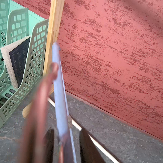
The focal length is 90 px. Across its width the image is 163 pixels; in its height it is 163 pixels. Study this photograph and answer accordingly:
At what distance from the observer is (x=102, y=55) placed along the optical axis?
340 mm

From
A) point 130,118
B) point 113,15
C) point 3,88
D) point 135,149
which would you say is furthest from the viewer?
point 130,118

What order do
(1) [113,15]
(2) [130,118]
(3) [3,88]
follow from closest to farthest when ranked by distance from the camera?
(1) [113,15]
(3) [3,88]
(2) [130,118]

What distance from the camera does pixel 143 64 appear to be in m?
0.33

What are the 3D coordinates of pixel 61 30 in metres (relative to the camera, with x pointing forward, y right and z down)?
(0.312, -0.071, -0.166)

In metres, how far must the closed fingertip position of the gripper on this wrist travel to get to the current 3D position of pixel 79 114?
0.35

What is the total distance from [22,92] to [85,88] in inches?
11.17

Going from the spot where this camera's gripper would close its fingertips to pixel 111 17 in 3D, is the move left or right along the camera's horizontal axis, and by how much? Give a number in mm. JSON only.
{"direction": "right", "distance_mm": 97}

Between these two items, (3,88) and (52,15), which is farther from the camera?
(3,88)

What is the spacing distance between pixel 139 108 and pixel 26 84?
50.3 cm

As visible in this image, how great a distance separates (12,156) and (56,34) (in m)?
0.36

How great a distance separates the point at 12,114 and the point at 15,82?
4.57 inches

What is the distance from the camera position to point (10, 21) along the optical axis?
23.6 cm

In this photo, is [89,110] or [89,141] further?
[89,110]

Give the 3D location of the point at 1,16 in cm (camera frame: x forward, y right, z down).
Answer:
(27.5, -27.9, -21.2)

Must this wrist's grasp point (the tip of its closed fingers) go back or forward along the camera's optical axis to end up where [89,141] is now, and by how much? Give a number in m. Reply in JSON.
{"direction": "back", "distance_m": 0.018}

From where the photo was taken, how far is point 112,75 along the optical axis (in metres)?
0.39

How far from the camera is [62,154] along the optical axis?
0.06 meters

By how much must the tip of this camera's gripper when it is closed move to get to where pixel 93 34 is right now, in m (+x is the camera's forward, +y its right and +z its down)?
(0.209, 0.053, -0.190)

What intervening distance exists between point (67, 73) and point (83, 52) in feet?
0.42

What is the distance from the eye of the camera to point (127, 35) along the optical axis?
288 millimetres

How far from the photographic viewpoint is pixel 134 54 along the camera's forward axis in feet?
1.05

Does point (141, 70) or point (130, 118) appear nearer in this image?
point (141, 70)

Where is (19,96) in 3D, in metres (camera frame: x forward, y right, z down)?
(0.321, -0.240, 0.055)

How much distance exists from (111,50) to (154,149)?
482mm

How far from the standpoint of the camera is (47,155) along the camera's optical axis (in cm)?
6.2

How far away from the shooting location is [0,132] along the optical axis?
0.878 feet
